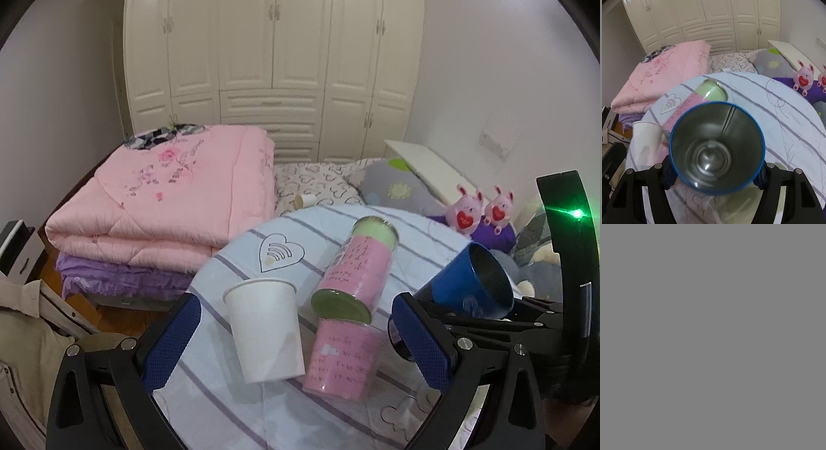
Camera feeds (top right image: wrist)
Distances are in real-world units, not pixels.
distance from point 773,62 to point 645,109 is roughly 1158 millimetres
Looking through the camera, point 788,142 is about 168 millimetres away.
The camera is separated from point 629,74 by 2067 millimetres.
